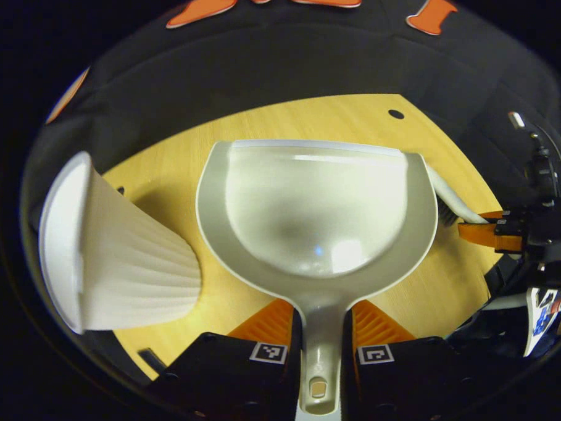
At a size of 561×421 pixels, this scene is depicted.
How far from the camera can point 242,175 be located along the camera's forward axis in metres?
0.176

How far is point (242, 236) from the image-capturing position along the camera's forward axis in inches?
6.55

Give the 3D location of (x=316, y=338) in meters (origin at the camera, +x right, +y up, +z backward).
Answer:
(0.018, -0.089, -0.096)

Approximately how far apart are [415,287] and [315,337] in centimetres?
24.0

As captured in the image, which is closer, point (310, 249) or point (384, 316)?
point (384, 316)

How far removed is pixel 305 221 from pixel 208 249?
0.211m

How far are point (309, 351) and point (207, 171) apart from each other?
17.0cm

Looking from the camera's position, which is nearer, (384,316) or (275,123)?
(384,316)

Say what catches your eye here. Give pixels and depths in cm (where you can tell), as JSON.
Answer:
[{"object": "dustpan", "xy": [319, 205], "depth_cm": 16.7}, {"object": "wooden desk", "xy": [418, 285], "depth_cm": 23.6}, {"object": "broom", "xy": [448, 197]}, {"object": "white ribbed garbage bin", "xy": [121, 249]}]

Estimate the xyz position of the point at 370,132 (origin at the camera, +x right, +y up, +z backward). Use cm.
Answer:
(19.4, 20.3, -37.8)

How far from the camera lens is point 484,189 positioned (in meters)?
0.277

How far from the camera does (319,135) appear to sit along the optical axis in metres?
0.385

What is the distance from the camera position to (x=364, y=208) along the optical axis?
161 millimetres

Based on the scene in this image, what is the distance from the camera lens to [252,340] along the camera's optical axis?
0.258 feet

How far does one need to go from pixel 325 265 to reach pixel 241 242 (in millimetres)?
73

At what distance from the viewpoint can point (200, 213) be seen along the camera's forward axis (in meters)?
0.145

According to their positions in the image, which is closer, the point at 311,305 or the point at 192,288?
the point at 311,305

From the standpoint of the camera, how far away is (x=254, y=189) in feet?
0.572
